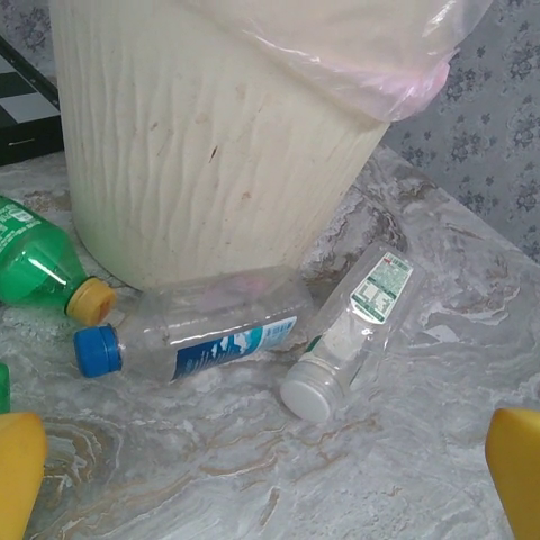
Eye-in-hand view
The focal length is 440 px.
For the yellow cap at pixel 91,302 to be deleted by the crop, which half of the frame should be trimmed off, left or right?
left
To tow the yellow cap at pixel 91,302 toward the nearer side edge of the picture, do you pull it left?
yes
